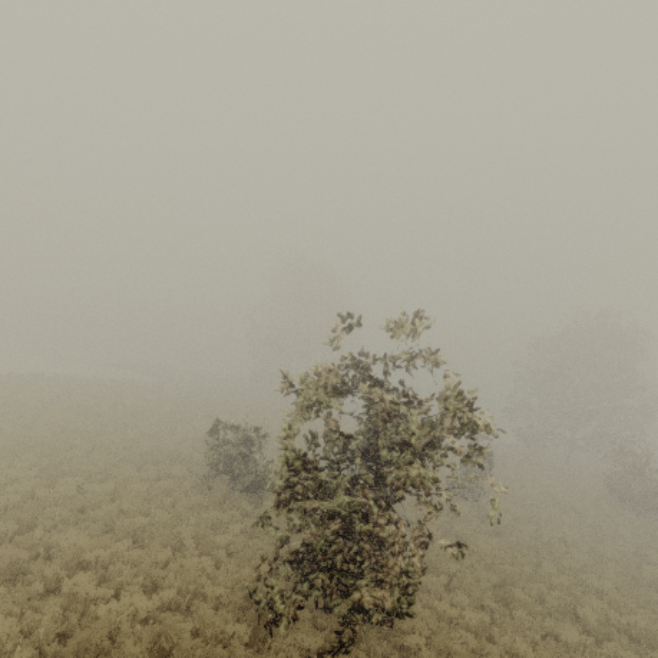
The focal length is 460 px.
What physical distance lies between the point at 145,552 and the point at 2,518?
14.1 ft

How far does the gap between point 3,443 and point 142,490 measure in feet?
21.6

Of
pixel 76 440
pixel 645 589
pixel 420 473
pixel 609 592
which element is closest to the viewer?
pixel 420 473

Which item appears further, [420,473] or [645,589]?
[645,589]

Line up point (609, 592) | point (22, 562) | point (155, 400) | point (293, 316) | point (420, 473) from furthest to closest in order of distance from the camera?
point (293, 316) > point (155, 400) > point (609, 592) > point (22, 562) > point (420, 473)

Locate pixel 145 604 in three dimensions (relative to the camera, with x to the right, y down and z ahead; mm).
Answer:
(-3656, 5513, 8809)

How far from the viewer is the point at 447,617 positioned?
11217mm

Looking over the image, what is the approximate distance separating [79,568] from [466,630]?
369 inches

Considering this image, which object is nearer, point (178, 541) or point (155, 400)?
point (178, 541)

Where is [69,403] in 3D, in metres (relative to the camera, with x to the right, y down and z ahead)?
(-15.68, 4.64, 27.03)

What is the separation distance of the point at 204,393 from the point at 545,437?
32874 mm

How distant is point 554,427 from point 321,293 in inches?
1114

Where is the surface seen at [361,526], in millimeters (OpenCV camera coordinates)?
(573, 3563, 8057)

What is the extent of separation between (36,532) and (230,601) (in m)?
5.14

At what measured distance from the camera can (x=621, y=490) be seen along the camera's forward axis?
30017 mm

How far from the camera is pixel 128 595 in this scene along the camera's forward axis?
884cm

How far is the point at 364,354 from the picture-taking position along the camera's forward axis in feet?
31.5

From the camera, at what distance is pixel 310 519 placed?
8710mm

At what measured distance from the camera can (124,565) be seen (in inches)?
419

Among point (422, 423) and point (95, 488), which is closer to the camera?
point (422, 423)

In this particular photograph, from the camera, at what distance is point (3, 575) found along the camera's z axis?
9467 mm
